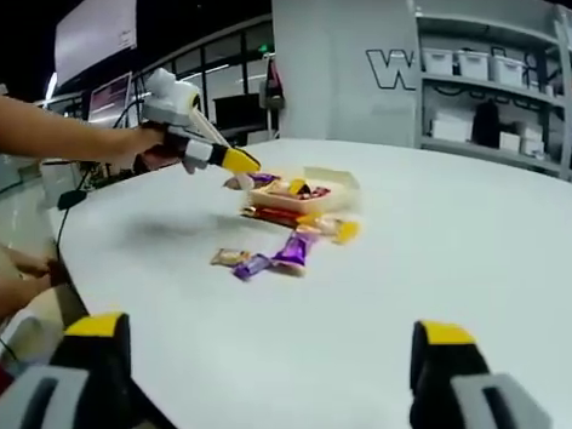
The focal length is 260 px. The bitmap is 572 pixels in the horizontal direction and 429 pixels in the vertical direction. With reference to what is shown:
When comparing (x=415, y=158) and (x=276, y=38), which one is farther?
(x=276, y=38)

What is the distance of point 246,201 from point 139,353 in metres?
0.338

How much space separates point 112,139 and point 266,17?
3.636 m

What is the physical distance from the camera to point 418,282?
0.230 metres

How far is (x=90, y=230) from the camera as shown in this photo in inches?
13.96

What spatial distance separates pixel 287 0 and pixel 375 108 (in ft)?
5.262

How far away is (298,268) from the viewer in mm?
269

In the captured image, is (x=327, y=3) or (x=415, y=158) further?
(x=327, y=3)

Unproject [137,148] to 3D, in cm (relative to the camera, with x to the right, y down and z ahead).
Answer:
(-20.4, -9.0, 29.8)

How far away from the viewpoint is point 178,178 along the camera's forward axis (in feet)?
2.127

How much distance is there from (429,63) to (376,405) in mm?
2263

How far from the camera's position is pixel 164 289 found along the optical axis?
0.769ft

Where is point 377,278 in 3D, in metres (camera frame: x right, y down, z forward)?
(0.095, 0.066, 0.245)

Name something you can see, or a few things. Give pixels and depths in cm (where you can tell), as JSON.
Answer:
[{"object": "purple packet", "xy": [263, 179]}, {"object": "white table", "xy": [450, 263], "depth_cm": 25.2}, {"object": "tray", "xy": [343, 181], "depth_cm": 49.9}]

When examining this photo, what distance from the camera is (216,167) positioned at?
74.7 cm

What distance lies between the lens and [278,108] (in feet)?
8.393

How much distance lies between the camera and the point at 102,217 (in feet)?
1.350

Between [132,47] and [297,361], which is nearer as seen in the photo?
[297,361]
